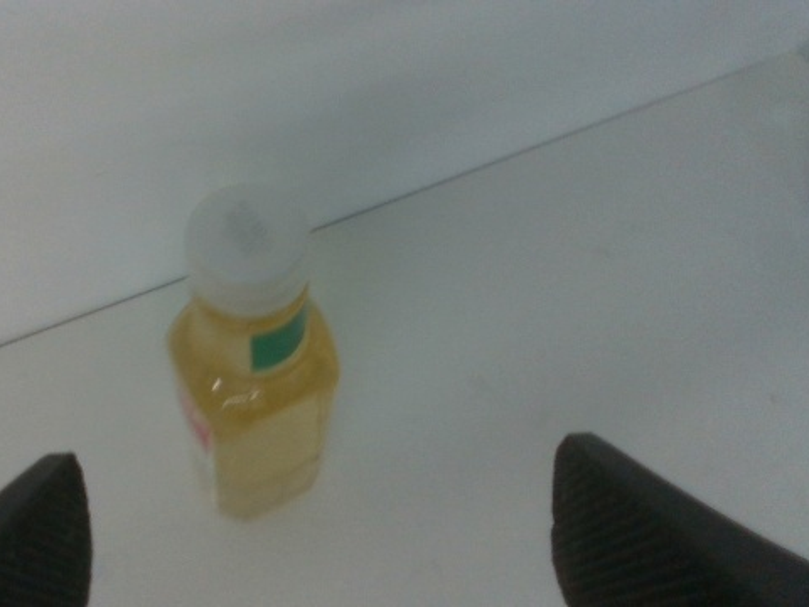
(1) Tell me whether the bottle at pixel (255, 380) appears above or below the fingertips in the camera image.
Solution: Above
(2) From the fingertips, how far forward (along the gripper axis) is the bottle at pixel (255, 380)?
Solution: 16.3 cm
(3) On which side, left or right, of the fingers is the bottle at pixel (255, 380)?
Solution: Left
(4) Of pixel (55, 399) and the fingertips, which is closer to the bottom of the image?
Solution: The fingertips
